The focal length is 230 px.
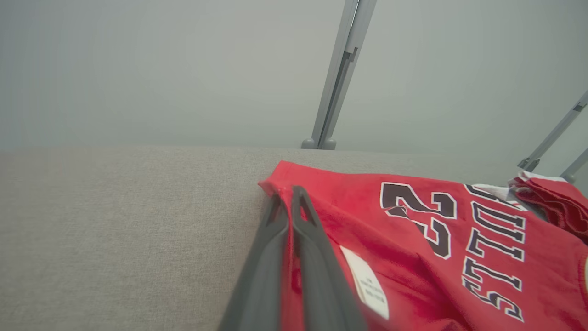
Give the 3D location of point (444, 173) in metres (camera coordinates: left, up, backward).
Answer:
(-0.272, 0.004, -0.404)

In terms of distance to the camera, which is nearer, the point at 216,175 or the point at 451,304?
the point at 451,304

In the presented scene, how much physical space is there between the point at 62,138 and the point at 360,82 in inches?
31.14

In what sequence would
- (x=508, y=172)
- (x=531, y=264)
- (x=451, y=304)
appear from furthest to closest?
(x=508, y=172) → (x=531, y=264) → (x=451, y=304)

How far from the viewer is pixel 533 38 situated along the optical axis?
2.023 feet

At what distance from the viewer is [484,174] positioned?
433 millimetres

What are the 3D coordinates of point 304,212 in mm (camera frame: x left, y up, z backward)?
(-4, -14, -89)

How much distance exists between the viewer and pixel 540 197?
0.340 m

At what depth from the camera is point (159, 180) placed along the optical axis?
270 millimetres

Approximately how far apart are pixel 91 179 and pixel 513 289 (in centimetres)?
45.1

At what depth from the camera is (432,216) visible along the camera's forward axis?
24.0 cm

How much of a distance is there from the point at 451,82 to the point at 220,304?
0.821 meters

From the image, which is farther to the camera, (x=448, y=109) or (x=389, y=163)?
(x=448, y=109)

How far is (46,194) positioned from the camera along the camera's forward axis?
0.227 meters

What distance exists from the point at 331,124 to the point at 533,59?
66.9 cm

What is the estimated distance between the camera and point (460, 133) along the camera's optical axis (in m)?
0.795

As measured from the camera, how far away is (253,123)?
2.042ft
